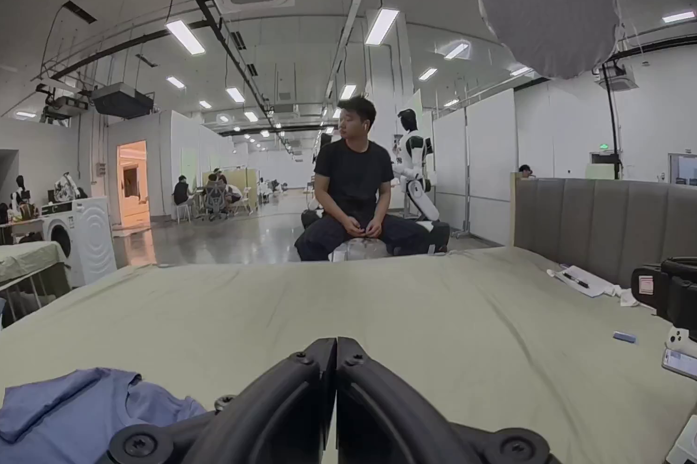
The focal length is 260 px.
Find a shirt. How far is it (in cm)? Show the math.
Location: (356, 174)
Opposite edges: (317, 156), (379, 188)
Apparent size = sqrt((379 - 317)**2 + (188 - 156)**2) = 70 px
True size ~ 42.9 cm
Distance = focal length * true size / apparent size = 260 * 42.9 / 70 = 159.3 cm
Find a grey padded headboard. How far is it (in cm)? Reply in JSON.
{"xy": [558, 224], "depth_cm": 82.4}
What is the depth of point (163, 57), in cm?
478.1
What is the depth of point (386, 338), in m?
0.523
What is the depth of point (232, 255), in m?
3.193
